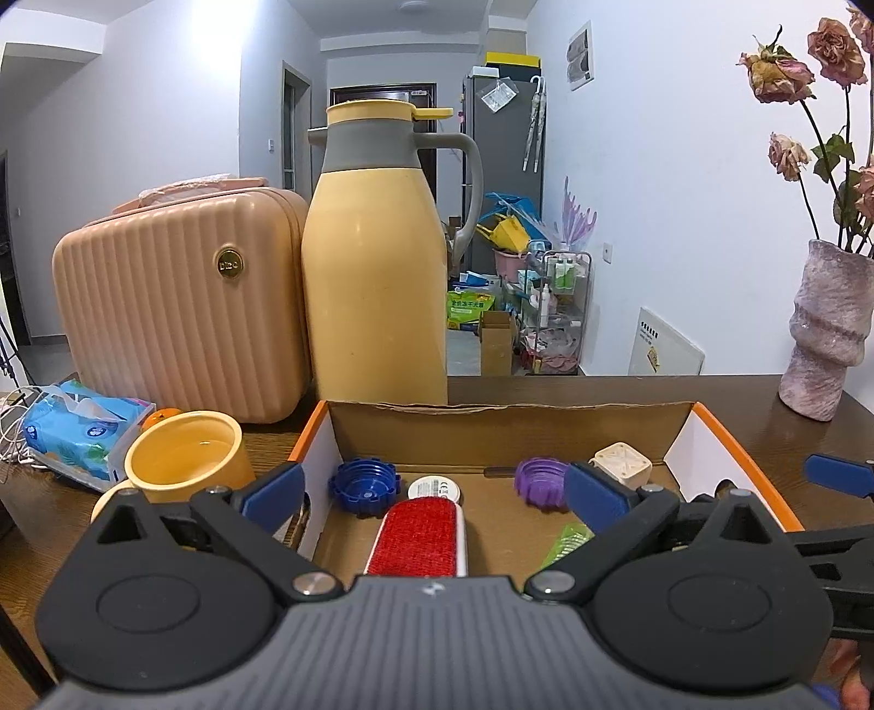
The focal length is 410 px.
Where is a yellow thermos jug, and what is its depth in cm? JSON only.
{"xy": [377, 262], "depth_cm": 32.9}
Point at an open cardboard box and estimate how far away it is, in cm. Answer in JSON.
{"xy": [508, 423], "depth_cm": 32.5}
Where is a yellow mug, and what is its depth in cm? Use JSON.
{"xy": [186, 456], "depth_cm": 28.2}
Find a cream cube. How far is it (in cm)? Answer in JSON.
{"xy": [623, 464], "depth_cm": 29.8}
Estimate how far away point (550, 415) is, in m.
0.32
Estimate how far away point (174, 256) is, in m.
0.31
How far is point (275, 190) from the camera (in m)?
0.35
